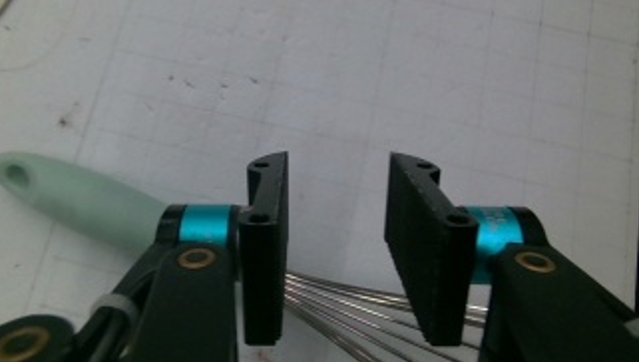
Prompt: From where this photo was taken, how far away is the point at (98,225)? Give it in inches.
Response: 6.4 inches

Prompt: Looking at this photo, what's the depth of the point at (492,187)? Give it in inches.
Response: 7.7 inches

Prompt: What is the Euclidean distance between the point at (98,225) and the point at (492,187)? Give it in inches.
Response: 6.5 inches

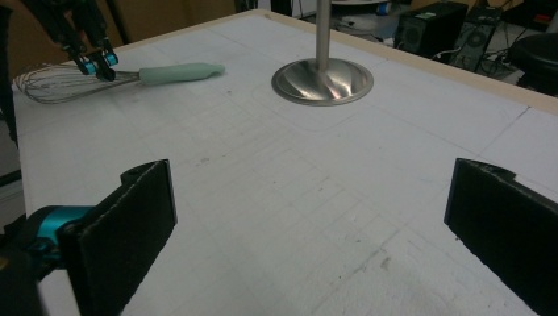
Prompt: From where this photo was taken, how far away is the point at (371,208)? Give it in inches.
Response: 9.5 inches

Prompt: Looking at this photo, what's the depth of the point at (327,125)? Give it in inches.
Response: 13.2 inches

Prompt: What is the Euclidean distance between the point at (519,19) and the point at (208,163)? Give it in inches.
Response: 98.4 inches

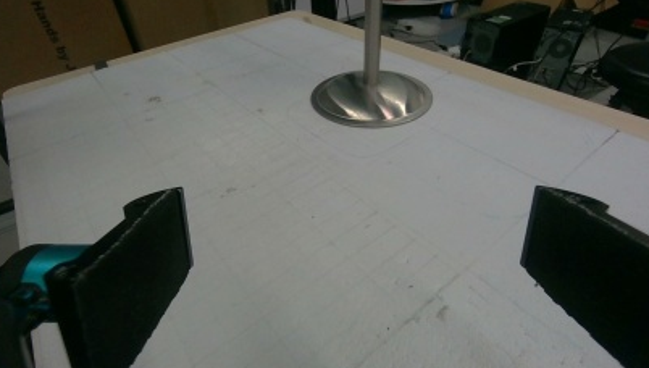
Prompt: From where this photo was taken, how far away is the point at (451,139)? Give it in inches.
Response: 14.1 inches

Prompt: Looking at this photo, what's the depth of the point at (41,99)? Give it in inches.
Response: 18.8 inches

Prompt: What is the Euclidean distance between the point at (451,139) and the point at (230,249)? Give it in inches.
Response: 9.4 inches

